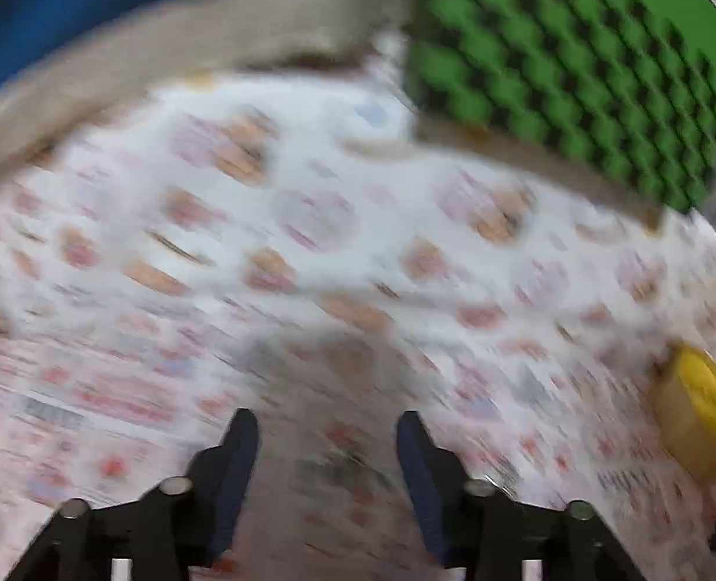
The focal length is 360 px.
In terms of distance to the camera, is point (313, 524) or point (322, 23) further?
point (322, 23)

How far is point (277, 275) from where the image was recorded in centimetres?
19.8

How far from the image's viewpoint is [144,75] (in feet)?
0.421

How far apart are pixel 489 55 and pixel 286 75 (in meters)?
0.100

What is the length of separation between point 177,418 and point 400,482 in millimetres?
111

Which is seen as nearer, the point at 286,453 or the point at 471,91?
the point at 471,91

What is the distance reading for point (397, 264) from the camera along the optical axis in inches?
7.55

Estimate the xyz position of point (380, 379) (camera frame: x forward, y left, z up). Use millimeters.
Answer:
(194, -13, -49)

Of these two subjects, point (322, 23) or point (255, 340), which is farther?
point (255, 340)

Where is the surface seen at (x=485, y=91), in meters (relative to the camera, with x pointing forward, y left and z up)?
(0.121, -0.052, 0.080)

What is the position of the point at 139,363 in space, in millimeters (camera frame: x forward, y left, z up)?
(175, 125, -40)

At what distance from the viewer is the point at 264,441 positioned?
151 mm

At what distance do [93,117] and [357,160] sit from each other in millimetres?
142

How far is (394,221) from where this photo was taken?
177 mm

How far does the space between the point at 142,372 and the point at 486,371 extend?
0.207m

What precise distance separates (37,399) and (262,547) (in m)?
0.158

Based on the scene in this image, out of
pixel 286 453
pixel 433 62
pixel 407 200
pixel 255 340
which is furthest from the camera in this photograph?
pixel 255 340

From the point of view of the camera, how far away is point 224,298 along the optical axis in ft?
0.703

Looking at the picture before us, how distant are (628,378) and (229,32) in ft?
1.171

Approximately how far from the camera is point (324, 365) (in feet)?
0.647

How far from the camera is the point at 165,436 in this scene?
0.469 feet

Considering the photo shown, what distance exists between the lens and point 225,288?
8.15 inches

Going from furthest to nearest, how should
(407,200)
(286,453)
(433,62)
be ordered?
(407,200) → (286,453) → (433,62)
